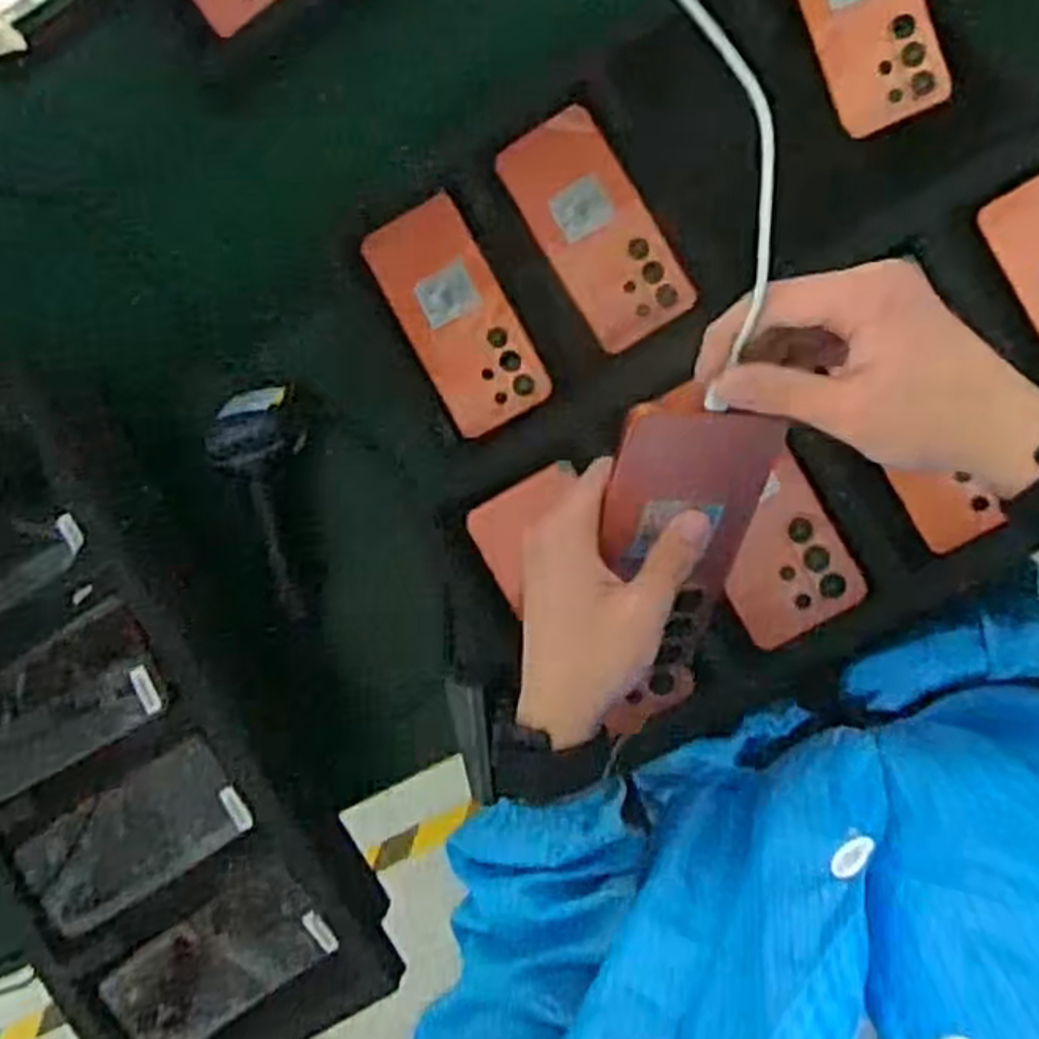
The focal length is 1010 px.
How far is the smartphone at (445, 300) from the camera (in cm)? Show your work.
Opposite edges: (399, 215), (511, 419)
Physical size parallel to the image plane ≈ 17.9 cm
Apparent size = √((511 − 399)² + (419 − 215)²) = 233 px
Distance = focal length × physical size ÷ apparent size = 1010 × 17.9 ÷ 233 = 77.6 cm
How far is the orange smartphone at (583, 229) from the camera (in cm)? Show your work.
Opposite edges: (534, 128), (658, 330)
Physical size parallel to the image plane ≈ 18.0 cm
Apparent size = √((658 − 534)² + (330 − 128)²) = 237 px
Distance = focal length × physical size ÷ apparent size = 1010 × 18.0 ÷ 237 = 76.7 cm
